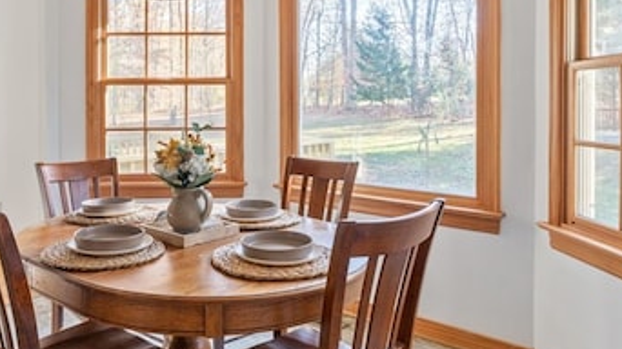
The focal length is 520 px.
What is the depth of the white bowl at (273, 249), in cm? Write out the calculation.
Opposite edges: (240, 246), (315, 246)
Real span: about 22.8 cm
Span in pixels = 315 - 240 = 75 px
Distance = focal length * real span / span in pixels = 520 * 22.8 / 75 = 158.1 cm
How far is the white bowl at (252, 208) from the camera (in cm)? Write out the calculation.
Opposite edges: (225, 210), (280, 209)
Real span: about 22.3 cm
Span in pixels = sqrt((280 - 225)^2 + (210 - 209)^2) = 55 px
Distance = focal length * real span / span in pixels = 520 * 22.3 / 55 = 210.8 cm
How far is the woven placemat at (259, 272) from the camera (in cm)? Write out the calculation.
Opposite edges: (210, 260), (328, 265)
Real span: about 33.1 cm
Span in pixels = sqrt((328 - 210)^2 + (265 - 260)^2) = 118 px
Distance = focal length * real span / span in pixels = 520 * 33.1 / 118 = 145.9 cm
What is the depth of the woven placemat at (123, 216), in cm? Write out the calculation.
Opposite edges: (62, 216), (159, 213)
Real span: about 38.2 cm
Span in pixels = sqrt((159 - 62)^2 + (216 - 213)^2) = 97 px
Distance = focal length * real span / span in pixels = 520 * 38.2 / 97 = 204.8 cm
